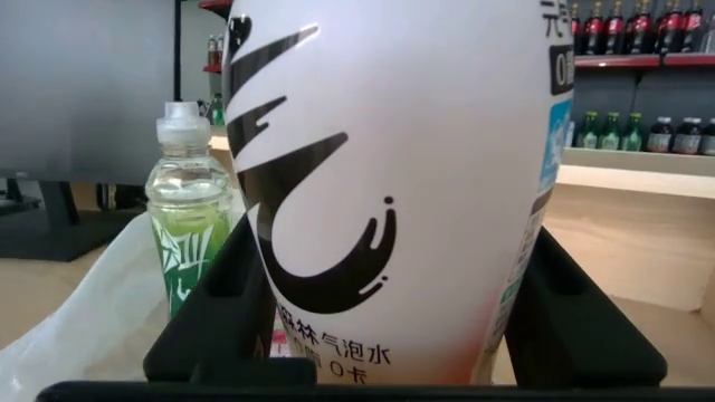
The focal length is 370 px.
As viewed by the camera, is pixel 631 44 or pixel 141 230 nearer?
pixel 141 230

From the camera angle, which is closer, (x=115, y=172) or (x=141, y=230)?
(x=141, y=230)

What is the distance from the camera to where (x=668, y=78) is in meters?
1.333

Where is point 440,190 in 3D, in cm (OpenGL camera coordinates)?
(1.4, 0.2, -5.9)

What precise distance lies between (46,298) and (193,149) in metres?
0.323

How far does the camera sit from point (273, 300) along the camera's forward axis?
93mm

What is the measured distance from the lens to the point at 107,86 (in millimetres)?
528

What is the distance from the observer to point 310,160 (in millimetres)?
61

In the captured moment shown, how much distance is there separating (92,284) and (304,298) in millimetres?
300

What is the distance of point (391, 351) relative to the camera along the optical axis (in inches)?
2.94

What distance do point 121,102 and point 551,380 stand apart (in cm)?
61.7

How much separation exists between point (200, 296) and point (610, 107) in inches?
69.38

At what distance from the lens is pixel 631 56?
129.4cm

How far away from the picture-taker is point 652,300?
410mm

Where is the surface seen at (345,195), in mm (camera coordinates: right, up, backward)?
(-2, 1, -62)

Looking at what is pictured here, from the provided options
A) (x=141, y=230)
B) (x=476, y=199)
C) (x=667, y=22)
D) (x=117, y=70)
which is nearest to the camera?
(x=476, y=199)

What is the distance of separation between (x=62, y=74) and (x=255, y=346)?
2.145 feet

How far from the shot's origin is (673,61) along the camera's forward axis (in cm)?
124.2

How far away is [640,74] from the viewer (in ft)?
4.470

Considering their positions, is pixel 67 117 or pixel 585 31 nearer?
pixel 67 117

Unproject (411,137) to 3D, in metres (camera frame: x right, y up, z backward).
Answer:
(0.008, 0.010, -0.056)

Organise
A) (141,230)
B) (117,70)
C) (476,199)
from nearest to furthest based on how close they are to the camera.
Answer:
(476,199) → (141,230) → (117,70)

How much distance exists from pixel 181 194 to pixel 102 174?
1.228ft
